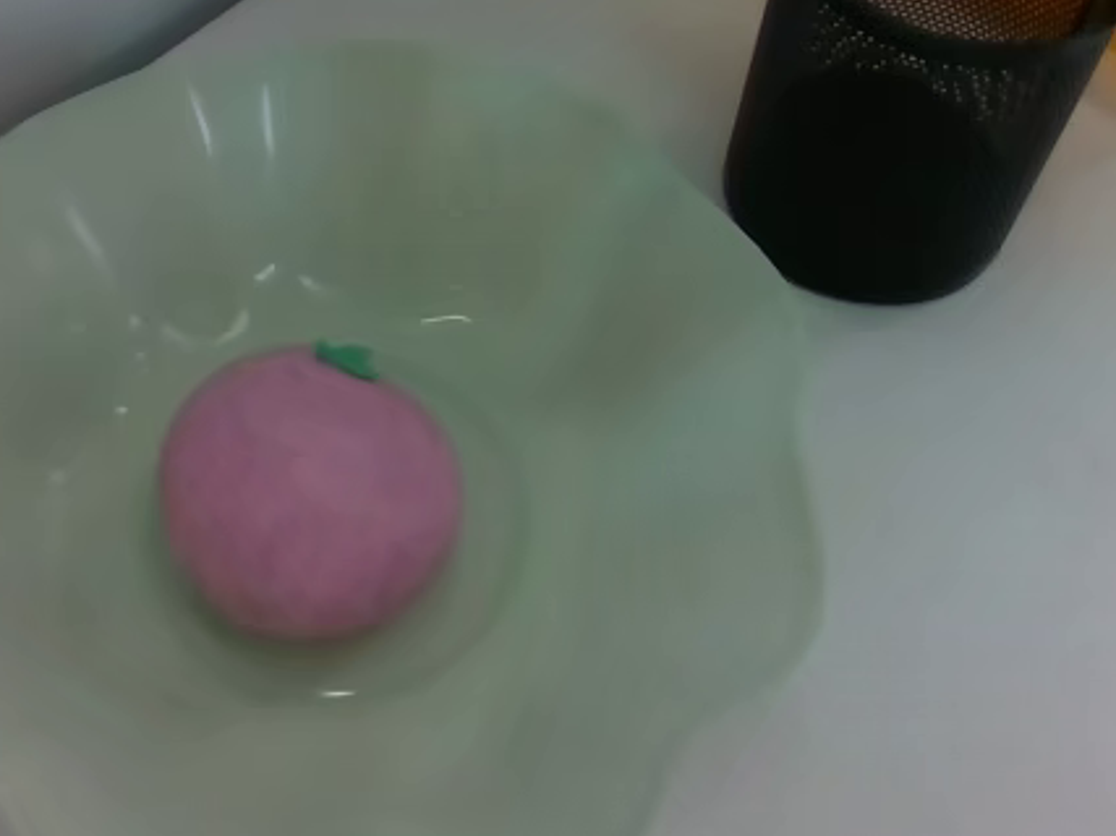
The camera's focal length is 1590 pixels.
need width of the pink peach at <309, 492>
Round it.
7 cm
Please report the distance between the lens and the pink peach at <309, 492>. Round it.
33 cm
